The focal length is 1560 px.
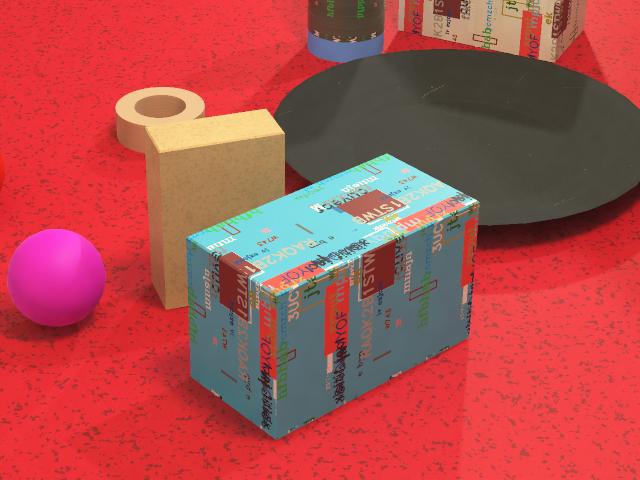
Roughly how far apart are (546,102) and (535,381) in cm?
29.1

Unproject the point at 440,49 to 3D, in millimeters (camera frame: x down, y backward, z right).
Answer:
(-127, -1043, 80)

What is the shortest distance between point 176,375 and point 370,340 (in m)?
0.10

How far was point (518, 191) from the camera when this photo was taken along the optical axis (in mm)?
909

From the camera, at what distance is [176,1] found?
1.16 m

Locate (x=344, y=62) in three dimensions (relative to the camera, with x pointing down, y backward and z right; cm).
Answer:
(-12.1, -106.8, 1.7)

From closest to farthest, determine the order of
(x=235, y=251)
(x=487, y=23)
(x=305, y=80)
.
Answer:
(x=235, y=251) < (x=305, y=80) < (x=487, y=23)

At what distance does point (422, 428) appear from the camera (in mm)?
724

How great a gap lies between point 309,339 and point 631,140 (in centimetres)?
32.5

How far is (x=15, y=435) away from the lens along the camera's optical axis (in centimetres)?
71.5

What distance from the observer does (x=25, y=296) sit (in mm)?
765

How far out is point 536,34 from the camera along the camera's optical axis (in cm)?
106.7

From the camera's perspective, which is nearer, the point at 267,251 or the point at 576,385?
the point at 267,251

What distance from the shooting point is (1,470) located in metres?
0.69

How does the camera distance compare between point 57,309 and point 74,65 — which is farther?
point 74,65

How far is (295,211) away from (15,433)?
16.5 cm

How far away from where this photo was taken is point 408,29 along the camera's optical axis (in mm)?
1111
